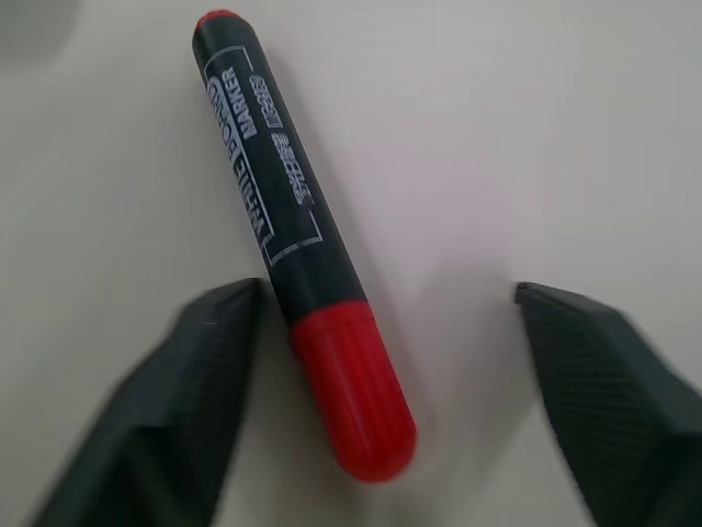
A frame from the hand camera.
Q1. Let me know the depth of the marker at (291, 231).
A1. From the viewpoint of this photo, the marker at (291, 231) is 89 millimeters away.

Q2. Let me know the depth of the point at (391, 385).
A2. From the viewpoint of this photo, the point at (391, 385) is 85 millimeters away.

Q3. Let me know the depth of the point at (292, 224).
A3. From the viewpoint of this photo, the point at (292, 224) is 90 millimeters away.

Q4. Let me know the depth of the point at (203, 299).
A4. From the viewpoint of this photo, the point at (203, 299) is 85 millimeters away.

